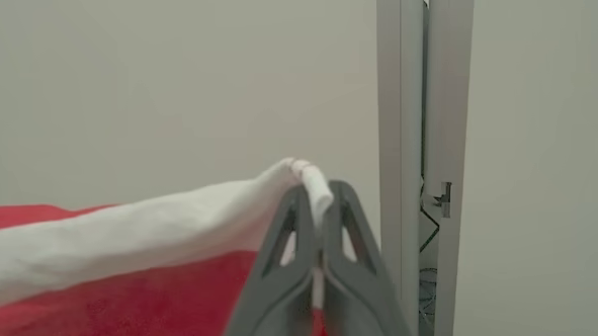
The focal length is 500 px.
Question: distance camera the spot at pixel (x=507, y=46)
Options: 74.7 cm | 38.1 cm | 146.2 cm
Answer: 38.1 cm

Question: Estimate how far from the lens the spot at pixel (x=175, y=36) is.
Options: 41.7 cm | 72.4 cm
Answer: 41.7 cm

Question: Would the spot at pixel (x=580, y=264) be more than 30 cm from the camera in this shot?
Options: No | Yes
Answer: Yes

Question: Length of the straight line joining the spot at pixel (x=549, y=158) and the spot at pixel (x=507, y=46)?
Options: 6.3 cm | 9.8 cm | 4.0 cm
Answer: 9.8 cm

